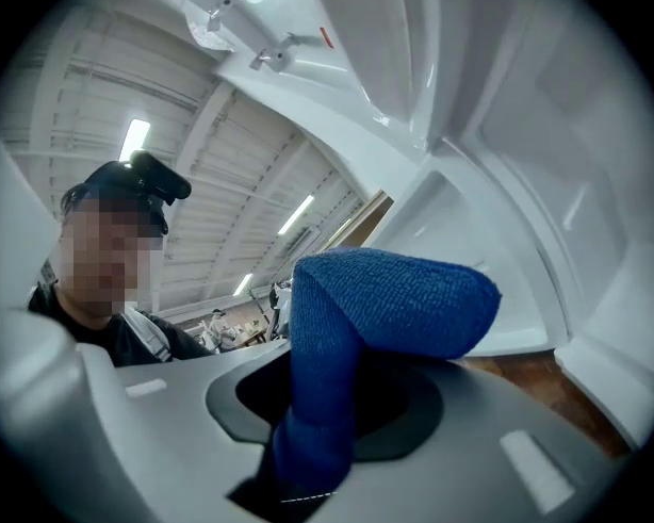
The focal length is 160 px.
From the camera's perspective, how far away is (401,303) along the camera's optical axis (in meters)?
0.063

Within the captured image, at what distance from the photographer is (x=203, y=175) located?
1984mm

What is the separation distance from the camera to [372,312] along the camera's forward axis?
0.066 metres

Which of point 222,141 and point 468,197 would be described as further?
point 222,141

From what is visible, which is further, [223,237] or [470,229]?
[223,237]

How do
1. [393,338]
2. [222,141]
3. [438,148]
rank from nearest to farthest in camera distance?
1. [393,338]
2. [438,148]
3. [222,141]

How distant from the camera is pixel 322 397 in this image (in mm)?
68

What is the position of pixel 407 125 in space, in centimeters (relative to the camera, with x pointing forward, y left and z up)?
(13.6, -8.9, 15.3)

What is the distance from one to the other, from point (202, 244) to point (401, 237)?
156.82 inches

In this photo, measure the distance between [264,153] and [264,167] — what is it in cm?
28.8

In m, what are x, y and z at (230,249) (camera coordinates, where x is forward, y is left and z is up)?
(3.455, 2.267, 0.277)

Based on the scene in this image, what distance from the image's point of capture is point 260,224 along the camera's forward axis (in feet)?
12.184

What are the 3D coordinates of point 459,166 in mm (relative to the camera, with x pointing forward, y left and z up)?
(139, -155, 112)

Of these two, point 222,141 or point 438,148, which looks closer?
point 438,148

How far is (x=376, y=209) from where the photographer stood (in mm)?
1212

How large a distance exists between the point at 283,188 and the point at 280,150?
0.873 m

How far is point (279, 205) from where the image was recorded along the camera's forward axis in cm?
359.9

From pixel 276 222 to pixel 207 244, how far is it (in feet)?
5.824

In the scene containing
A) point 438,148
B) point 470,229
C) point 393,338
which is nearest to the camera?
point 393,338

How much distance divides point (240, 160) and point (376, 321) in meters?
3.108

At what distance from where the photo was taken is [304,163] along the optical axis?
10.095 feet

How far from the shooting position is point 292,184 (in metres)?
3.394

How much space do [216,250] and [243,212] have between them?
1.249 meters
